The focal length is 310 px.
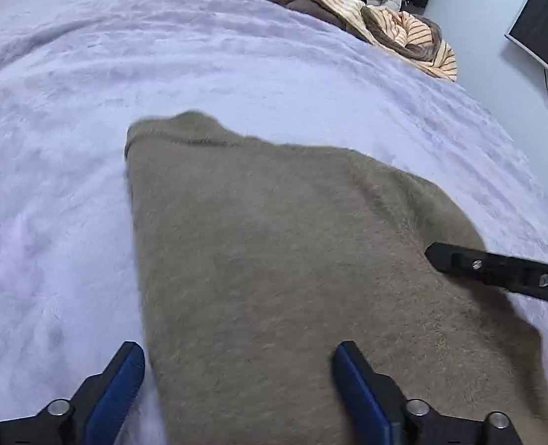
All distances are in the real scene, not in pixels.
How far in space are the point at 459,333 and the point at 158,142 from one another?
219mm

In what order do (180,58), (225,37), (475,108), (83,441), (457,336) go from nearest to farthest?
(83,441) < (457,336) < (180,58) < (225,37) < (475,108)

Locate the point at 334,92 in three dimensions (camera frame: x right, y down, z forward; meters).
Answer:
(0.084, -0.174, 0.377)

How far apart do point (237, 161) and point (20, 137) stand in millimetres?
199

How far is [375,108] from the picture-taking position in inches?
15.43

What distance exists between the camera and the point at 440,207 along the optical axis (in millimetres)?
203

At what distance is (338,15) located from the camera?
23.68 inches

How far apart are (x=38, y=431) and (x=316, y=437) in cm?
9.0

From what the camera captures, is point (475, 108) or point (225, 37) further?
point (475, 108)

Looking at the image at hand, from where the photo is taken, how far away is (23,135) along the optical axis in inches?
7.61

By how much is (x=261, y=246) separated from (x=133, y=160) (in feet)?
0.340

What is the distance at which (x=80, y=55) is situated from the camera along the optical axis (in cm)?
29.1

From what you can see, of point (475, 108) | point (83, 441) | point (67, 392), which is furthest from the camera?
point (475, 108)

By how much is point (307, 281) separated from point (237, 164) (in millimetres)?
87

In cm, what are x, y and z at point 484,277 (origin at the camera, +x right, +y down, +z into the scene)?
(13.1, 2.8, 15.3)

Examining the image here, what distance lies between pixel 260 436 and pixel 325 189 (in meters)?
0.144

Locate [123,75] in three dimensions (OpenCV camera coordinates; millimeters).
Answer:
(-159, -170, 282)

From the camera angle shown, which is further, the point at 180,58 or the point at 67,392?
the point at 180,58

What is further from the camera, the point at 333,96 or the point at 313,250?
the point at 333,96

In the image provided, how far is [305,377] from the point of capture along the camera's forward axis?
0.105m

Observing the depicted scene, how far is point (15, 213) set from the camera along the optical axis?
15.0 cm

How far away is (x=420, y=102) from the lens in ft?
1.498

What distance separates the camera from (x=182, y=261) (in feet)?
0.426
